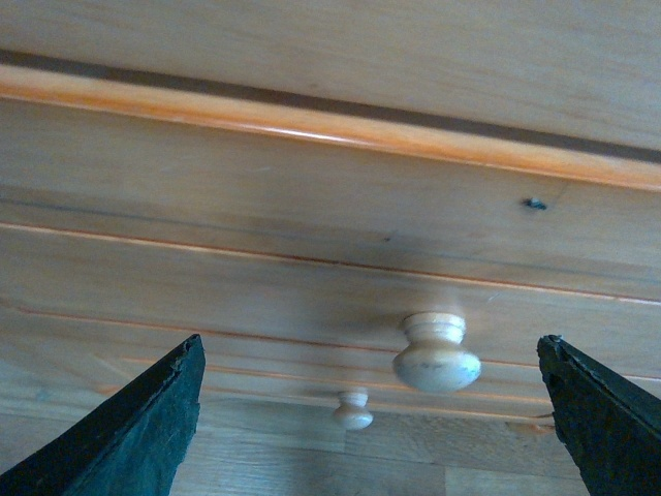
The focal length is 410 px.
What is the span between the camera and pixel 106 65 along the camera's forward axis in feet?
0.187

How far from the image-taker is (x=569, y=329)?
0.395ft

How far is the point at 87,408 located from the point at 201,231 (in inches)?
16.22

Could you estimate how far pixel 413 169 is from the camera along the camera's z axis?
66 millimetres

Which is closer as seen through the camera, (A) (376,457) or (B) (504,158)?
(B) (504,158)

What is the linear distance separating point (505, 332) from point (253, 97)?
0.105m

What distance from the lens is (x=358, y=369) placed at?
189mm

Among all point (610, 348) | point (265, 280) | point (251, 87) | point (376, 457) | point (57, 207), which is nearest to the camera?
point (251, 87)

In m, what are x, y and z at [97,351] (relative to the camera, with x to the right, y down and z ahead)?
(-0.116, 0.049, 0.202)

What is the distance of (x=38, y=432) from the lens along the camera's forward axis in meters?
0.389

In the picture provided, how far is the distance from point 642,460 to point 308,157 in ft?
0.249

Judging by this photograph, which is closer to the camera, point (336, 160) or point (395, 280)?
point (336, 160)

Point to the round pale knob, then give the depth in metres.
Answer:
(436,352), 0.111 metres

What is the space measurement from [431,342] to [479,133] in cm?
6.7

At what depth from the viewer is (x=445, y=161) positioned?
0.210ft

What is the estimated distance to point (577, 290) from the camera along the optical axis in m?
0.099

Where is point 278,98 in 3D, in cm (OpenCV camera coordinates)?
(-0.8, -2.3, 6.1)

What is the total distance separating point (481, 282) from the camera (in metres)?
0.099
